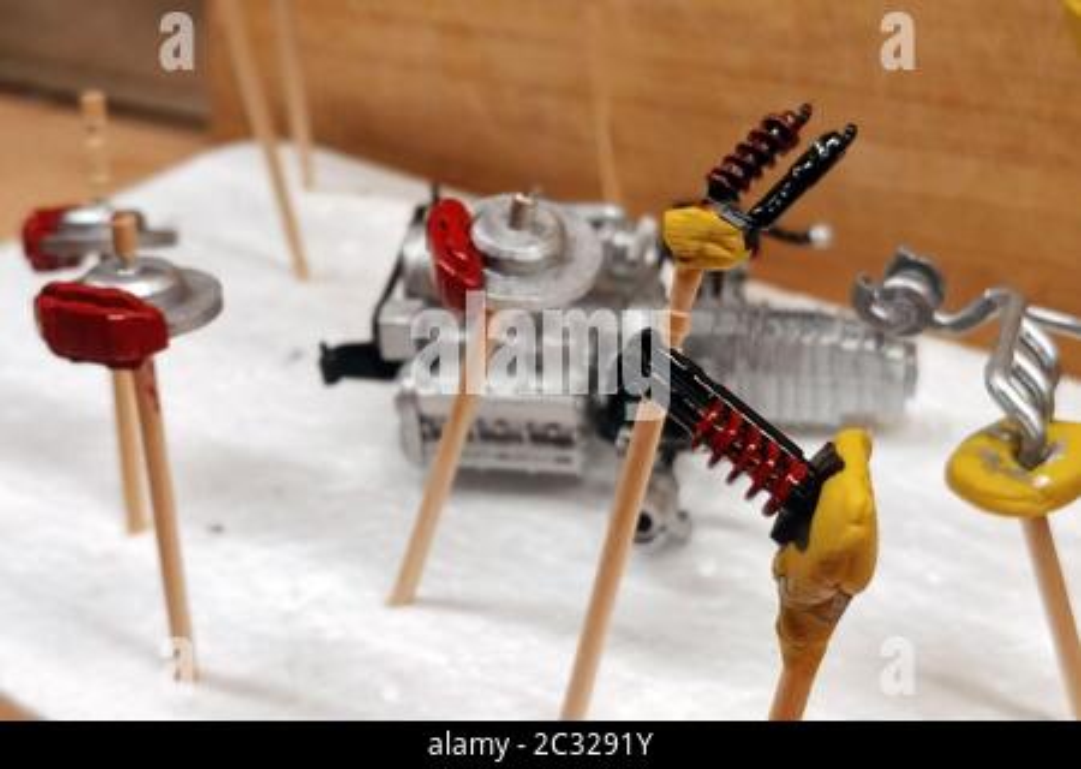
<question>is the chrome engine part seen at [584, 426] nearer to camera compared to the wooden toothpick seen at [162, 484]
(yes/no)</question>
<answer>no</answer>
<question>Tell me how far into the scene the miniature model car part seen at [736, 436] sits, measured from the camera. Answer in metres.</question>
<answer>Looks like 0.174m.</answer>
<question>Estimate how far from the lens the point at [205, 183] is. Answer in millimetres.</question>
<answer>Looks like 307mm.</answer>
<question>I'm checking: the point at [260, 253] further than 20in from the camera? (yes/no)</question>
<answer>no</answer>
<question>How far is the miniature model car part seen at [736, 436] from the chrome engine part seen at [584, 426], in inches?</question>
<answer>Roughly 2.5in.</answer>
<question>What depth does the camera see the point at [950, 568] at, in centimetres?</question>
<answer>Estimated at 22.9cm.</answer>
